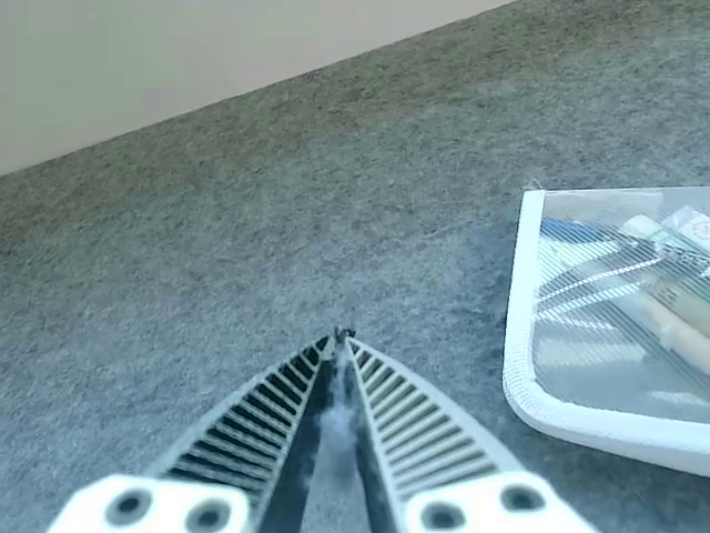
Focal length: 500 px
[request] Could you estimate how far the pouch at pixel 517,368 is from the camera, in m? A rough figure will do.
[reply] Looks like 0.21 m.
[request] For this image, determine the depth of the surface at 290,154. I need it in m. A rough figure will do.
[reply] I'd estimate 0.39 m.
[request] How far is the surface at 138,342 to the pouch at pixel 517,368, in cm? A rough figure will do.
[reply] I'd say 22 cm.
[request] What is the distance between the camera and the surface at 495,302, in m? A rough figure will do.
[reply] Looks like 0.25 m.
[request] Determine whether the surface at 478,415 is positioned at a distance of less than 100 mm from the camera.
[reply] no
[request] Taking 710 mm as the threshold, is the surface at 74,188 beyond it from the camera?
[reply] no
